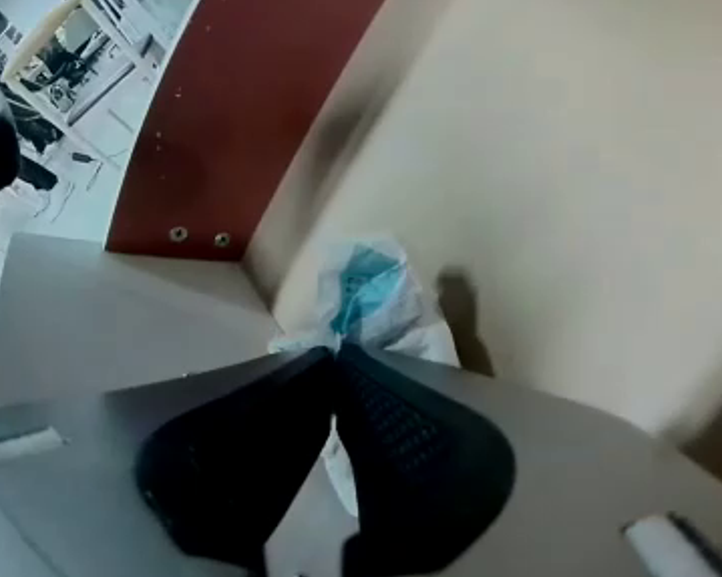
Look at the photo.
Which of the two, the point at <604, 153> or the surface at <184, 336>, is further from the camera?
the surface at <184, 336>
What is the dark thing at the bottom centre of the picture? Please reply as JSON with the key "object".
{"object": "black two-fingered gripper"}
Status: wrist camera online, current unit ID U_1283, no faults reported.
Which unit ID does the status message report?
U_1283
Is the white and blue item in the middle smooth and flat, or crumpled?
It looks crumpled.
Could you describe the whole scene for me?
A black two-fingered gripper reaches over a grey surface towards a crumpled white and blue item next to a pale beige surface. A dark red panel with two screws stands at the upper left. Beyond it, a cluttered area with pale furniture and cables is visible.
